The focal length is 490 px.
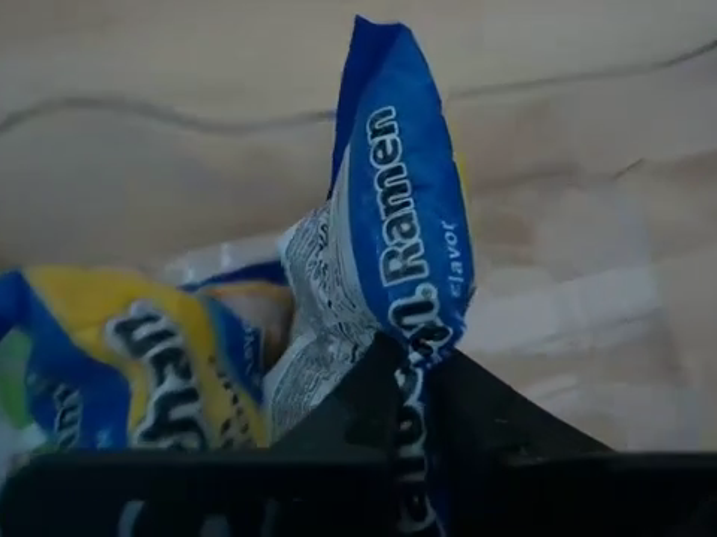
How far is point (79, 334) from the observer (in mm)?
105

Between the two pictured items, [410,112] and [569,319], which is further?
[569,319]

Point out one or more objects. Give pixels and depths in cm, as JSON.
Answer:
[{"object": "blue Maruchan packet", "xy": [395, 255], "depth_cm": 9.5}]

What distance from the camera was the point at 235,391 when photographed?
124 mm

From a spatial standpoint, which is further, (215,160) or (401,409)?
(215,160)

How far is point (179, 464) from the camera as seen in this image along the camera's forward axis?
3.5 centimetres

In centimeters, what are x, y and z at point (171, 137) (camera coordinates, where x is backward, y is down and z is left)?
(-20.7, -5.6, 8.0)

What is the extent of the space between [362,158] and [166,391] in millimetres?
66

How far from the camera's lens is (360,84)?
0.364 feet

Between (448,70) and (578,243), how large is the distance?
4.12 inches

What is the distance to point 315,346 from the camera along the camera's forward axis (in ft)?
0.41

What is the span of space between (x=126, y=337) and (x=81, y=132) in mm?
134

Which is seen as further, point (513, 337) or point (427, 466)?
point (513, 337)

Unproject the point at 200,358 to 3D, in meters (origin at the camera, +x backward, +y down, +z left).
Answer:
(-0.117, 0.022, 0.038)

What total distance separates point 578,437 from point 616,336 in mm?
191

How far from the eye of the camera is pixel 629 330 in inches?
9.00

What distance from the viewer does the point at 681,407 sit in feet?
0.74

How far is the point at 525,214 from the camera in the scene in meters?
0.23
